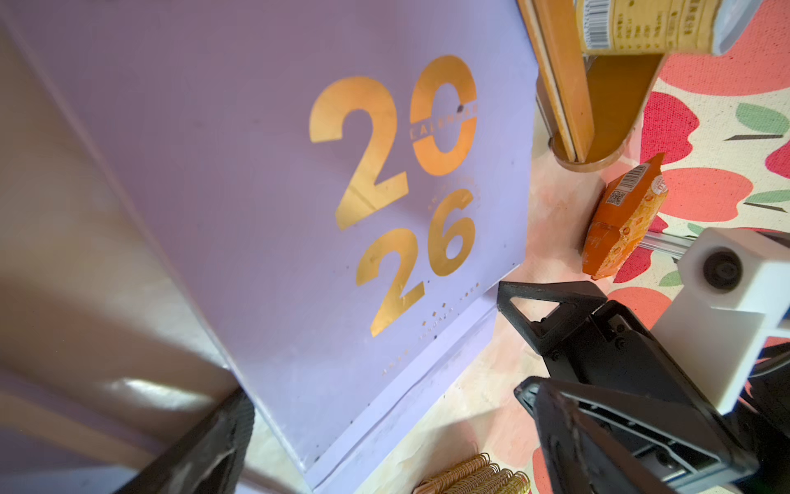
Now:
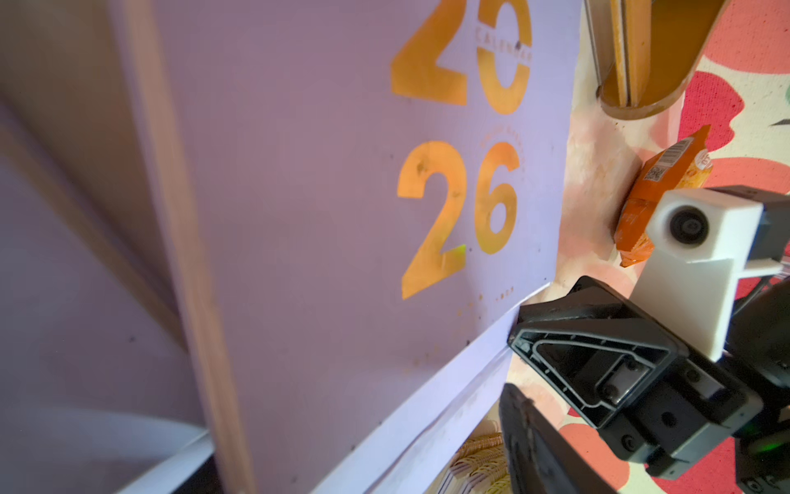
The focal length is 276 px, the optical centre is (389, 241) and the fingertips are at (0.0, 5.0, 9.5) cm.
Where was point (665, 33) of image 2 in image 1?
[607, 90]
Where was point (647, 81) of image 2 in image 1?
[592, 138]
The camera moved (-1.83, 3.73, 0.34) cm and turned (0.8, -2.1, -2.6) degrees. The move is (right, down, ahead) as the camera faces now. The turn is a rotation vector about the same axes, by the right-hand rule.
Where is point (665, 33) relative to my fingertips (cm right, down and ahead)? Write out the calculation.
In image 1: (607, 90)
Lens distortion: small
Without the rotation = (607, 90) rotated by (-0.8, 2.1, 2.6) degrees = (629, 101)
Shift in y = 101 - 33 = 68 px
Pixels from centre = 101 - 241 = -140 px
Depth = (focal length · move down - pixels from centre · move ahead) / shift = (276 · 3.73 - (-140) · 0.34) / 68 = (1029.48 - (-47.6)) / 68 = 1077.08 / 68 = 15.8 cm
Right of the camera ≈ 15.8 cm
Down from the camera ≈ -11.2 cm
From the fingertips = (right, down, depth) - fingertips = (15.8, -11.2, 15.8) - (0.0, 5.0, 9.5) = (15.8, -16.2, 6.3) cm
Would the fingertips close on that exact spot? no
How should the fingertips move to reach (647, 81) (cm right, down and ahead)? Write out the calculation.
In image 1: (592, 138)
Lens distortion: small
Without the rotation = (592, 138) rotated by (-0.8, 2.1, 2.6) degrees = (612, 149)
Shift in y = 149 - 81 = 68 px
Pixels from centre = 149 - 241 = -92 px
Depth = (focal length · move down - pixels from centre · move ahead) / shift = (276 · 3.73 - (-92) · 0.34) / 68 = (1029.48 - (-31.28)) / 68 = 1060.76 / 68 = 15.6 cm
Right of the camera ≈ 14.6 cm
Down from the camera ≈ -8.5 cm
From the fingertips = (right, down, depth) - fingertips = (14.6, -8.5, 15.6) - (0.0, 5.0, 9.5) = (14.6, -13.5, 6.1) cm
Would the fingertips close on that exact spot? no
